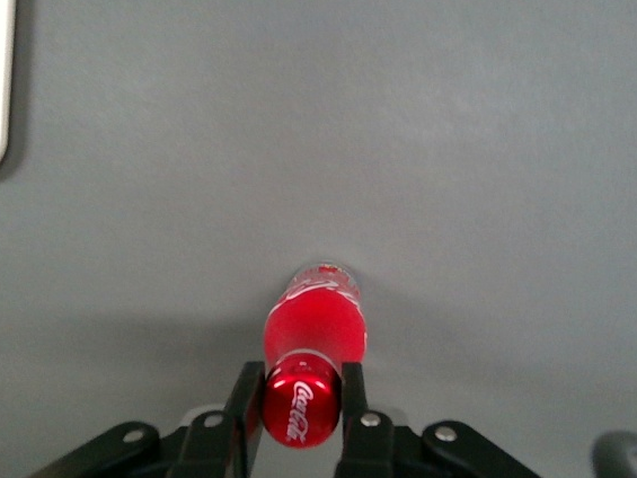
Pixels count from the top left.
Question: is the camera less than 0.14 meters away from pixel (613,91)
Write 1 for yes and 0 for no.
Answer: 0

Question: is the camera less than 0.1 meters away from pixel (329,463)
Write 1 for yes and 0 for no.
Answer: 0

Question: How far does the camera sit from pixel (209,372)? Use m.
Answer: approx. 0.335 meters

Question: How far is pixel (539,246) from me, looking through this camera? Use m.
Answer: approx. 0.314 meters

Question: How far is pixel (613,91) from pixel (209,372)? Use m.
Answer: approx. 0.363 meters

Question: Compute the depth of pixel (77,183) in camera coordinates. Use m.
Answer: approx. 0.334 meters

